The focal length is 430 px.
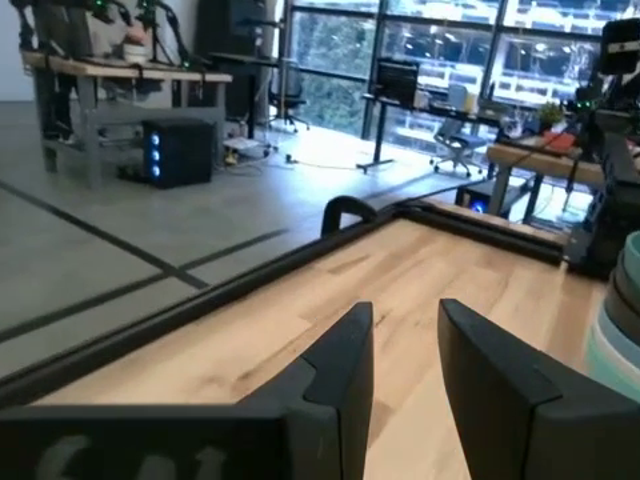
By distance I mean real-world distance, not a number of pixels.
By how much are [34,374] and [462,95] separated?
4523 mm

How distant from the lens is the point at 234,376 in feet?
1.278

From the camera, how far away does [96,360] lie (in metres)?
0.384

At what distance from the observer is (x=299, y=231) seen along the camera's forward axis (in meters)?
2.991

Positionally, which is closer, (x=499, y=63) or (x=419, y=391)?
(x=419, y=391)

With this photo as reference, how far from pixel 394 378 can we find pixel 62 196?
3.309 m

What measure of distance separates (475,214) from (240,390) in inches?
27.83

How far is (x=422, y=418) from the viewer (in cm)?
35.9

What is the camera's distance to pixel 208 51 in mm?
4132

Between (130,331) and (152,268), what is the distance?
79.56 inches

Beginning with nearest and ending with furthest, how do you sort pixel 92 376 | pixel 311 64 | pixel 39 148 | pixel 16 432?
pixel 16 432
pixel 92 376
pixel 39 148
pixel 311 64

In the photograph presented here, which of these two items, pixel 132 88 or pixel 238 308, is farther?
pixel 132 88

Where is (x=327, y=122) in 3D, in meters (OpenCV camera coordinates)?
(0.112, -1.525, 5.617)

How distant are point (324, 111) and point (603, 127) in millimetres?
5062

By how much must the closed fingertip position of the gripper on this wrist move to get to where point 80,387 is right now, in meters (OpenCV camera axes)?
(-0.212, 0.098, 0.256)

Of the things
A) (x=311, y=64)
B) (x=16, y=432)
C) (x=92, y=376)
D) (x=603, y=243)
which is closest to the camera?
(x=16, y=432)

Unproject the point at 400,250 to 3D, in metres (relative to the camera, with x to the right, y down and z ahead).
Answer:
(0.133, 0.016, 0.695)

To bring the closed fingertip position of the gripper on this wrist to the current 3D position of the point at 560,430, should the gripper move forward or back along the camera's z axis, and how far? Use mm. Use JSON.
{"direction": "back", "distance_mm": 59}

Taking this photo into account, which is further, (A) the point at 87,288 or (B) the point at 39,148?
(B) the point at 39,148

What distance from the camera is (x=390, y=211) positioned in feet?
2.698

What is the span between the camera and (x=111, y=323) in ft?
6.046

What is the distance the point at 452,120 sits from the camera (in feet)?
15.796

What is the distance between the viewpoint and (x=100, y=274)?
2207 millimetres

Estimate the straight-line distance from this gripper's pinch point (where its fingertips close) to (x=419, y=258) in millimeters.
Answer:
582

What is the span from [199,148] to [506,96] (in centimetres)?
303.4

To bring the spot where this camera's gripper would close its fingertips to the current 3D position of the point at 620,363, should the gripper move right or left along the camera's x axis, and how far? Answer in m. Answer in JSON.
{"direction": "right", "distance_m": 0.211}

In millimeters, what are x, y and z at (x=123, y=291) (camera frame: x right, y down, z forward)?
(-896, 237, 2082)
